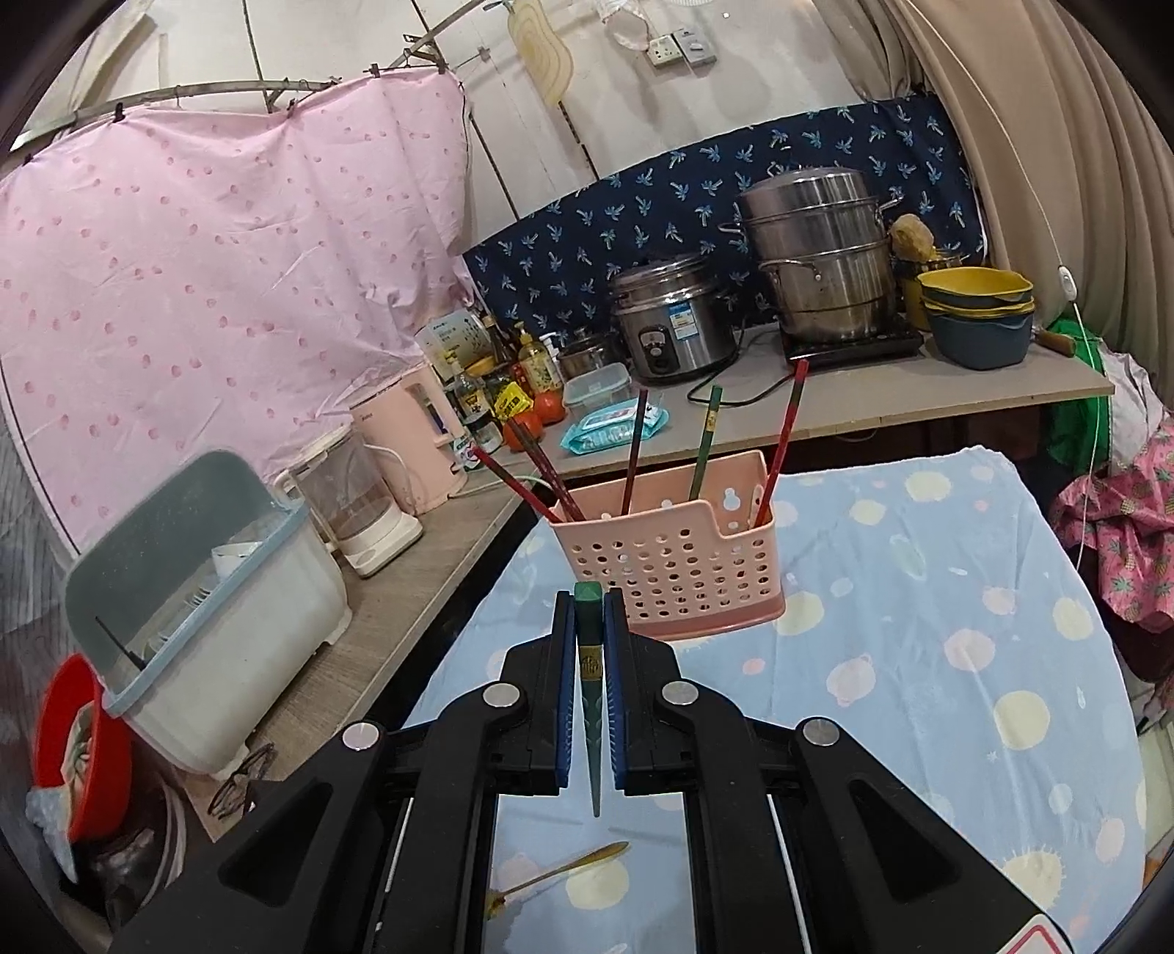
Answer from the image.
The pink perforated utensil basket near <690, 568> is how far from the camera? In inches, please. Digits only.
14.5

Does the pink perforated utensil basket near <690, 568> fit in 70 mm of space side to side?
no

